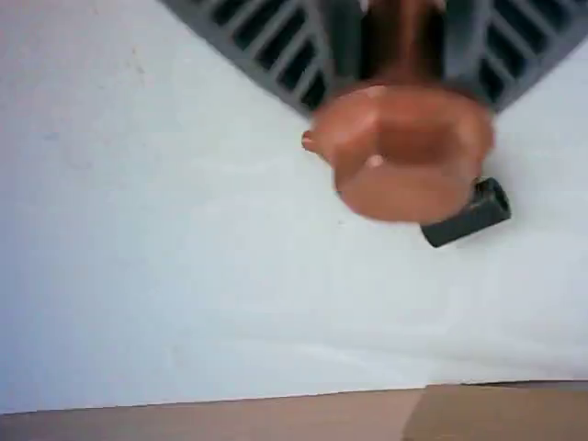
So how far is the spot at (x=247, y=277) from the spot at (x=171, y=181)?
[A] 11 centimetres [B] 6 centimetres
A
Of the two, the spot at (x=67, y=298) and the spot at (x=164, y=61), which one is farther back?
[A] the spot at (x=67, y=298) [B] the spot at (x=164, y=61)
B
Give me the depth of the spot at (x=374, y=233).
[A] 19 centimetres [B] 10 centimetres [C] 35 centimetres
C
Depth estimate for the spot at (x=204, y=115), please.
[A] 79 centimetres [B] 38 centimetres
B
Report the depth value at the spot at (x=214, y=120).
[A] 24 centimetres [B] 38 centimetres
B
Find the depth of the spot at (x=247, y=277).
[A] 59 centimetres [B] 35 centimetres
B
